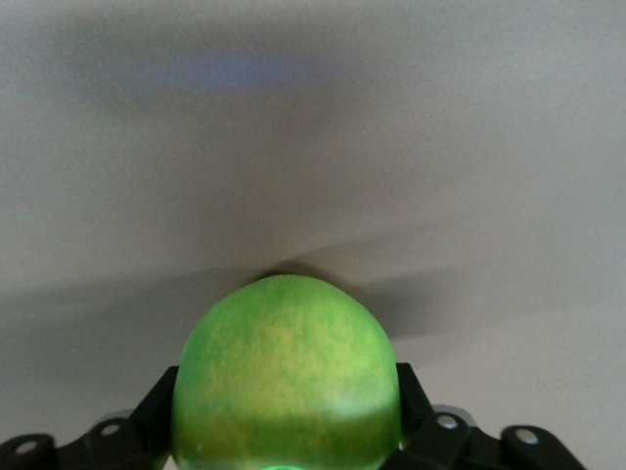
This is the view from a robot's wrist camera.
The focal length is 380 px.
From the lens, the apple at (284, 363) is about one hundred eight millimetres away.
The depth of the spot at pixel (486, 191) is one hundred thirty-seven millimetres.
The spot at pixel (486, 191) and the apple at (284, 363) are ninety-three millimetres apart.
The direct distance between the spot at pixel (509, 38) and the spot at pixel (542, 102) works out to twenty-four millimetres.
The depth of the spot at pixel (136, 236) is one hundred forty-two millimetres.
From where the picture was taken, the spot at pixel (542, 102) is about one hundred twenty millimetres away.
